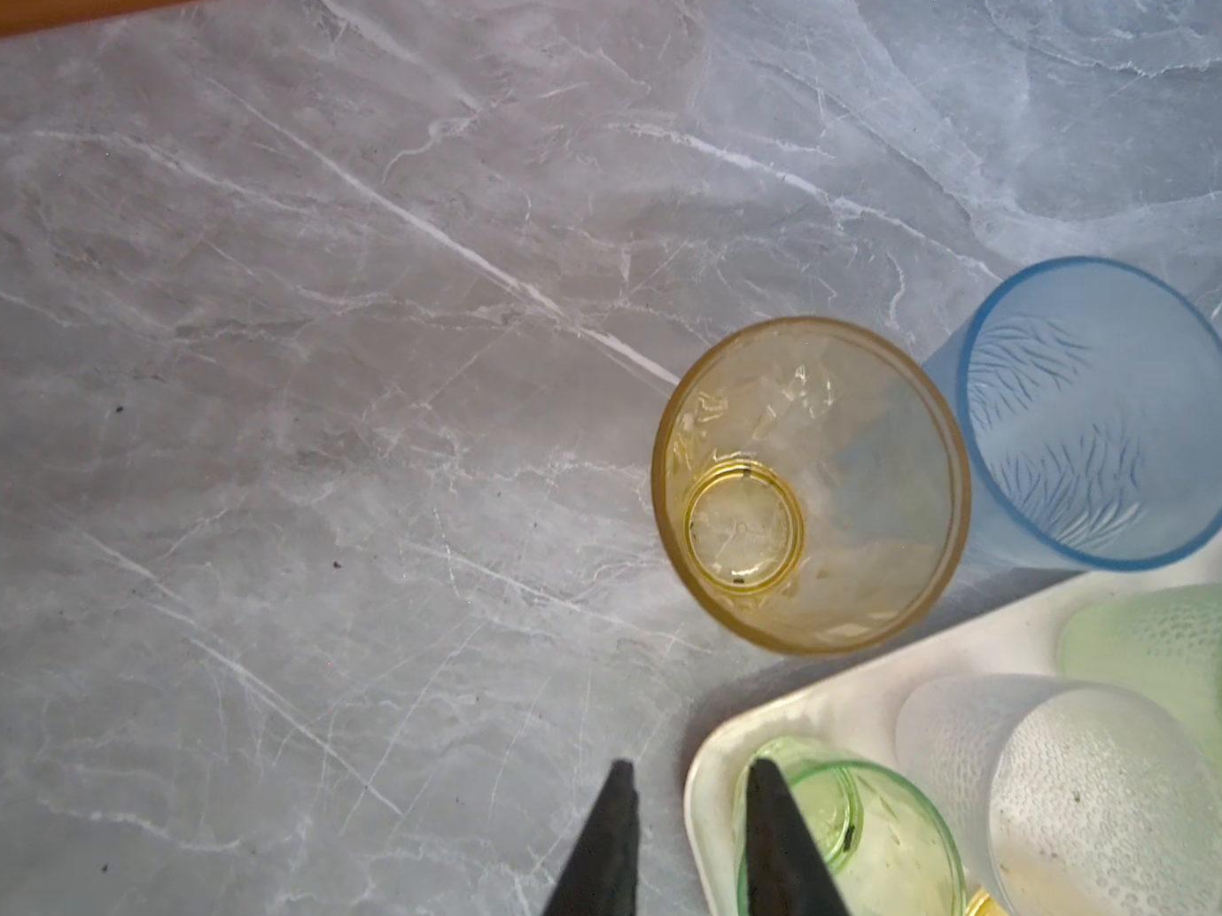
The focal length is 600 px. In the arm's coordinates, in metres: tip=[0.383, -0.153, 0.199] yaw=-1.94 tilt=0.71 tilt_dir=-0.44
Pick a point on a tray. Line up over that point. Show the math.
Tray: pixel (843, 711)
Spot straight below the gripper: (663, 676)
Offset right in the picture ≈ 0.082 m
Offset up in the picture ≈ -0.015 m
Picture right, in the arm's axes = (cos(yaw), sin(yaw)) = (cos(-1.94), sin(-1.94)) = (-0.361, -0.933)
Picture up, in the arm's axes = (-sin(yaw), cos(yaw)) = (0.933, -0.361)
Move = offset right × picture right + offset up × picture up = 0.082 × (-0.361, -0.933) + (-0.015) × (0.933, -0.361) = (-0.044, -0.071) m
Target = tip + move = (0.383, -0.153) + (-0.044, -0.071) = (0.339, -0.224) m
Distance to move = √((-0.044)² + (-0.071)²) = 0.084 m
Lined up already (within 0.02 m)? 0.084 ≥ 0.02, so no
